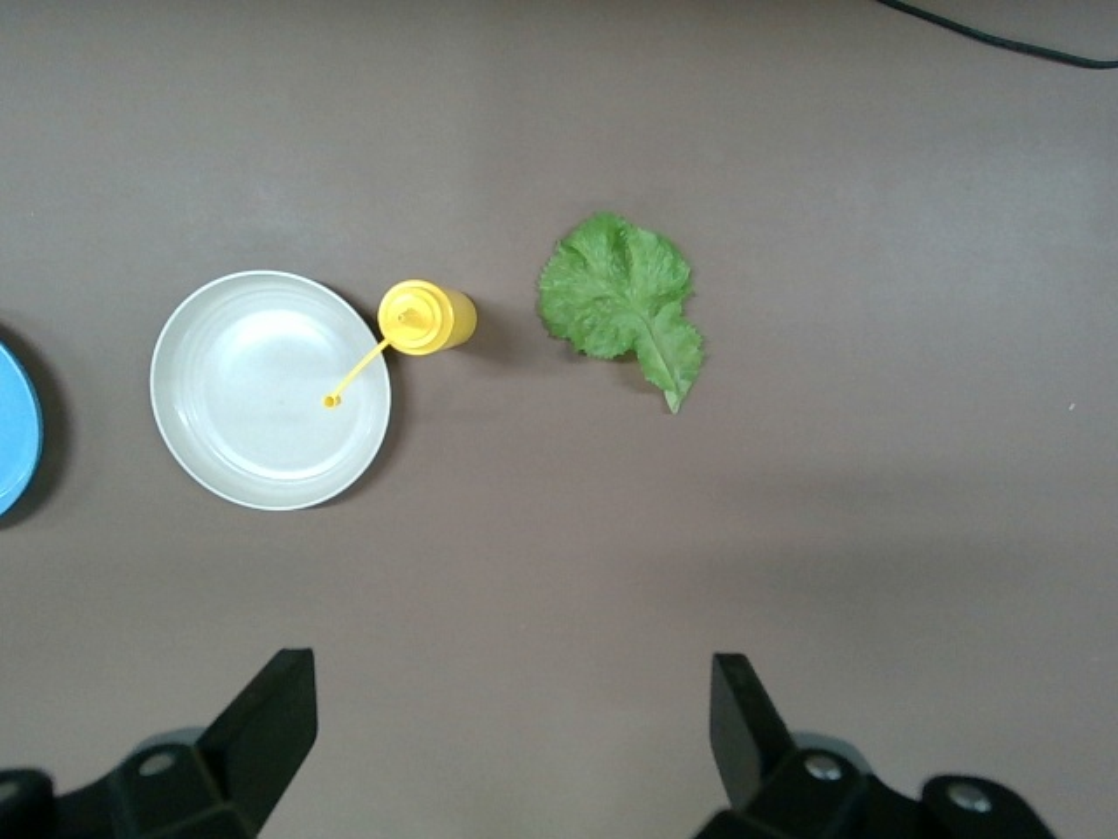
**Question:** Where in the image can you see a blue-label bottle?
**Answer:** No blue-label bottle in view.

**Question:** Find a leaf. Give the pixel, then the depth in centimetres.
**Answer:** x=622, y=303, 55.4 cm

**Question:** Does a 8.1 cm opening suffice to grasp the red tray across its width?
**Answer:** No red tray in view.

